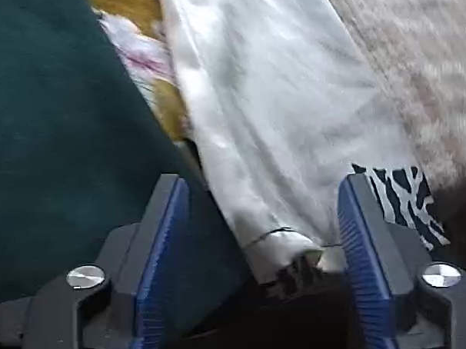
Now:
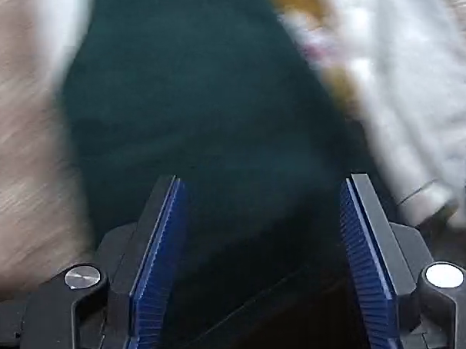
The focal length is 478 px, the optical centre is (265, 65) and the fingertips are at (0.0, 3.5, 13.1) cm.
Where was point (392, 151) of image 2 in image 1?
[231, 182]
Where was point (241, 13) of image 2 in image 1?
[53, 19]
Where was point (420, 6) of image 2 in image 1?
out of view
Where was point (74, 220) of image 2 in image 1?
out of view
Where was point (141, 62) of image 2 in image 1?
out of view
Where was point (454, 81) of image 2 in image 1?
[334, 87]
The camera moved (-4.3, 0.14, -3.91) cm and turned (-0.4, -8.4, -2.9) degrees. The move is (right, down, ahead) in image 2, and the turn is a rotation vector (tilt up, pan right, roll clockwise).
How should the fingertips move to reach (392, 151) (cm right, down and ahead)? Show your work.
In image 1: (231, 182)
Lens distortion: small
Without the rotation = (231, 182) rotated by (0.4, 8.4, 2.9) degrees = (295, 178)
Shift in x = 295 − 392 = -97 px
Pixels from centre = 295 − 265 = 30 px
Depth = (focal length × move right − pixels from centre × move ahead) ÷ shift = (478 × (-4.3) − 30 × (-3.91)) ÷ (-97) = (-2055.4 − (-117.3)) ÷ (-97) = -1938.1 ÷ (-97) = 20.0 cm
Right of the camera ≈ 5.5 cm
Down from the camera ≈ 3.7 cm
From the fingertips = (right, down, depth) − fingertips = (5.5, 3.7, 20.0) − (0.0, 3.5, 13.1) = (5.5, 0.2, 6.9) cm
Between the fingers? no
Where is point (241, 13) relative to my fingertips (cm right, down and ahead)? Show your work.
In image 1: (53, 19)
Lens distortion: too large to triangulate
Depth by eye ≈ 20.9 cm
Right of the camera = (x − centre x) × depth ÷ focal length = (241 − 265) × 20.9 ÷ 478 = -1.0 cm
Down from the camera = (y − centre y) × depth ÷ focal length = (13 − 65) × 20.9 ÷ 478 = -2.3 cm
From the fingertips = (right, down, depth) − fingertips = (-1.0, -2.3, 20.9) − (0.0, 3.5, 13.1) = (-1.0, -5.8, 7.8) cm
Between the fingers? no
